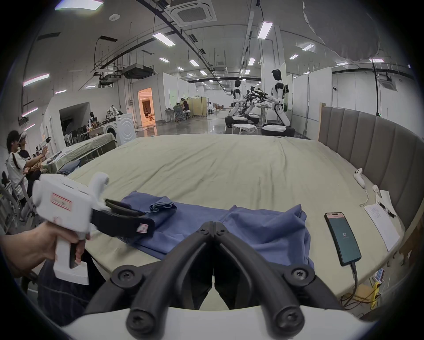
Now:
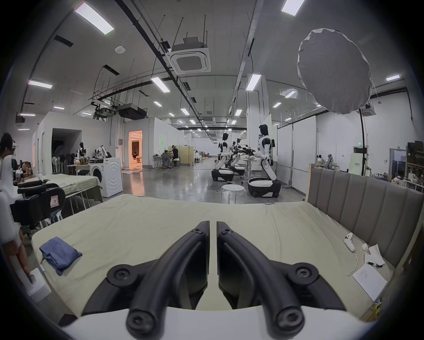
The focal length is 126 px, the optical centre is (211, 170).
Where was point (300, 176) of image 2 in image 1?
[315, 126]
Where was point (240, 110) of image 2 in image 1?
[254, 59]
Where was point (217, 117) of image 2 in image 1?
[230, 68]
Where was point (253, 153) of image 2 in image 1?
[266, 97]
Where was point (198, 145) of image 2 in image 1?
[211, 97]
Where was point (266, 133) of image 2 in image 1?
[279, 78]
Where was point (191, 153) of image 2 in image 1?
[204, 104]
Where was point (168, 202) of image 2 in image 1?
[179, 135]
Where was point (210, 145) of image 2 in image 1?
[224, 97]
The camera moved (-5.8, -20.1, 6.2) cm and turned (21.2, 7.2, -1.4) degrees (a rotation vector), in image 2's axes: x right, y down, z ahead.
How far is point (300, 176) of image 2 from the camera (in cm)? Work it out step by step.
Same point in image 1: (315, 126)
Lens distortion: too large to triangulate
Depth ≈ 262.5 cm
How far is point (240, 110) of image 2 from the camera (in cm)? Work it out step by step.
Same point in image 1: (254, 59)
Lens distortion: too large to triangulate
Depth ≈ 694.9 cm
